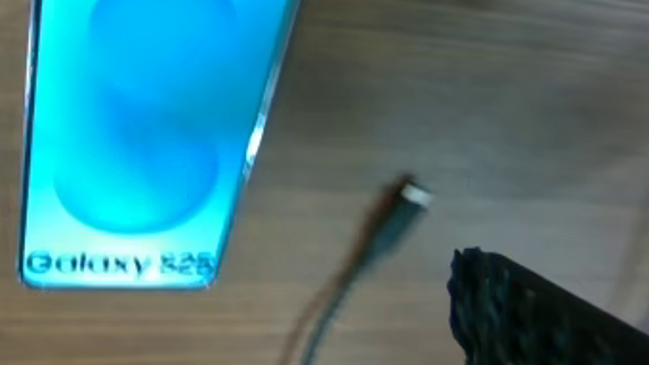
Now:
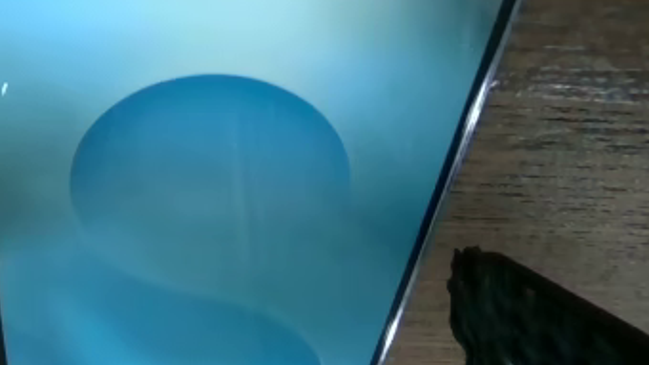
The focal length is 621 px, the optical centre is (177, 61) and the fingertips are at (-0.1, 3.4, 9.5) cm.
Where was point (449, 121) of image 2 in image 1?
out of view
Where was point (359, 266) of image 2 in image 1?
[233, 77]
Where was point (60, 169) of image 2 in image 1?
[84, 15]
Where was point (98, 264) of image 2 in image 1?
[96, 82]
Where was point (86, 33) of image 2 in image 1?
out of view
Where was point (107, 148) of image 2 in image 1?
[112, 2]
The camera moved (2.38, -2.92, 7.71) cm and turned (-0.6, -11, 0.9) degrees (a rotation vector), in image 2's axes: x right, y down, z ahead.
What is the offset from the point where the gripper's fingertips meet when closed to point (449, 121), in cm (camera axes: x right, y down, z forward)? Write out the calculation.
Same point in image 1: out of view, so can't triangulate
Depth ≈ 8.8 cm
Right of the camera = (x - centre x) * depth / focal length = (449 - 177) * 8.8 / 621 = 3.9 cm
Down from the camera = (y - centre y) * depth / focal length = (121 - 61) * 8.8 / 621 = 0.9 cm
From the fingertips = (right, down, depth) - fingertips = (3.9, 0.9, 8.8) - (-0.1, 3.4, 9.5) = (4.0, -2.5, -0.7) cm
Is that point where the fingertips would close? no
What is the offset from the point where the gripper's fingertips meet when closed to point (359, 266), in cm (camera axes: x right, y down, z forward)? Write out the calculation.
Same point in image 1: (233, 77)
Lens distortion: small
Corrected for the turn = (233, 77) rotated by (0.6, 11, -0.9) degrees = (357, 69)
Disparity in y = 69 - 266 = -197 px
Pixels from centre = 69 - 61 = 8 px
Depth = (focal length * move down - pixels from centre * move ahead) / disparity = (621 * (-2.92) - 8 * 7.71) / (-197) = (-1813.32 - 61.68) / (-197) = -1875 / (-197) = 9.5 cm
Right of the camera = (x - centre x) * depth / focal length = (359 - 177) * 9.5 / 621 = 2.8 cm
Down from the camera = (y - centre y) * depth / focal length = (266 - 61) * 9.5 / 621 = 3.1 cm
From the fingertips = (right, down, depth) - fingertips = (2.8, 3.1, 9.5) - (-0.1, 3.4, 9.5) = (2.9, -0.3, 0.0) cm
Is that point where the fingertips would close? maybe
